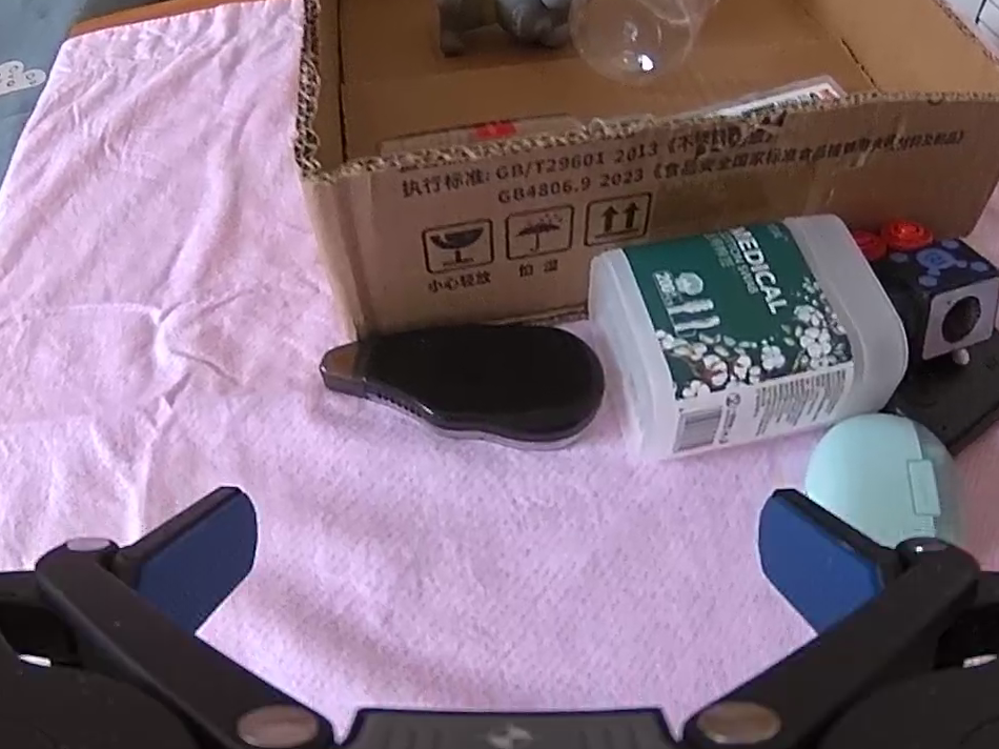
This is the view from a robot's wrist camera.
I need the cardboard box @ column 666, row 140 at the black oval case @ column 466, row 383. Do I move it left or right in the picture?
left

Pick the white medical bottle @ column 739, row 335 as your reference: is the black oval case @ column 466, row 383 to the left or to the right in the frame?
left

Please state whether the white medical bottle @ column 739, row 335 is down or up from the cardboard box @ column 666, row 140 in the image frame.
down

To reach the cardboard box @ column 666, row 140, which vertical direction in the picture must the black oval case @ column 466, row 383 travel?
up

